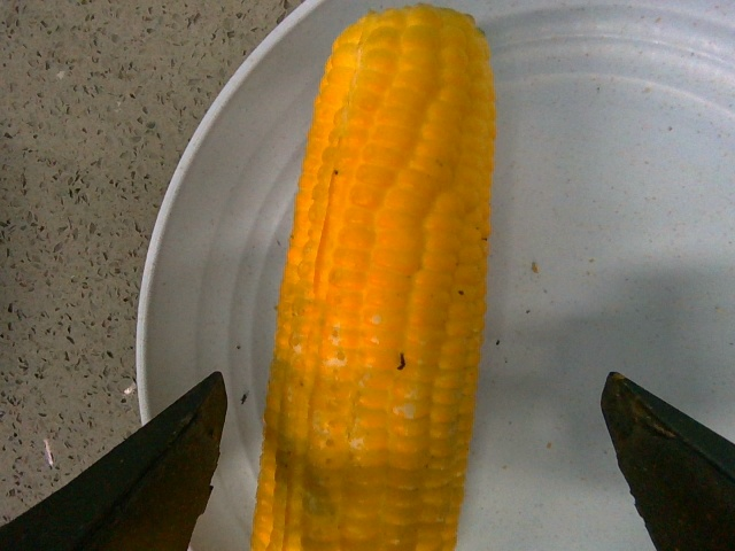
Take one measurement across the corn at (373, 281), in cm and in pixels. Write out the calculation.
Actual size ≈ 4.4 cm
Edge pixels: (285, 271), (484, 294)
Apparent size = √((484 − 285)² + (294 − 271)²) = 200 px
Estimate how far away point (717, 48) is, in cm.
11.1
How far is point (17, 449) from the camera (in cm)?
16.5
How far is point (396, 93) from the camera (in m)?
0.090
